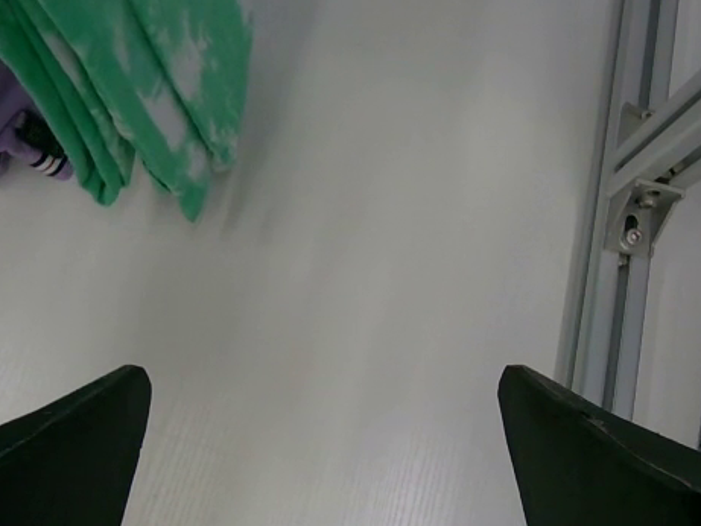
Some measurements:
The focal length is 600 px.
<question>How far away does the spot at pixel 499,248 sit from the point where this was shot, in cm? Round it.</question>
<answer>47 cm from the camera.</answer>
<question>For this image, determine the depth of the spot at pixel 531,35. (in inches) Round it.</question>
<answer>Estimated at 21 in.</answer>
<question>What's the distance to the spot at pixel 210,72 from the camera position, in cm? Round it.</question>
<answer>36 cm.</answer>
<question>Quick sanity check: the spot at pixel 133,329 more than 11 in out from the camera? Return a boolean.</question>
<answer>true</answer>
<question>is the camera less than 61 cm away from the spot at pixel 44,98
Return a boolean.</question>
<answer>true</answer>
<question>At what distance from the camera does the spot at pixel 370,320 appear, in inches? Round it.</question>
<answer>Depth: 18 in.</answer>
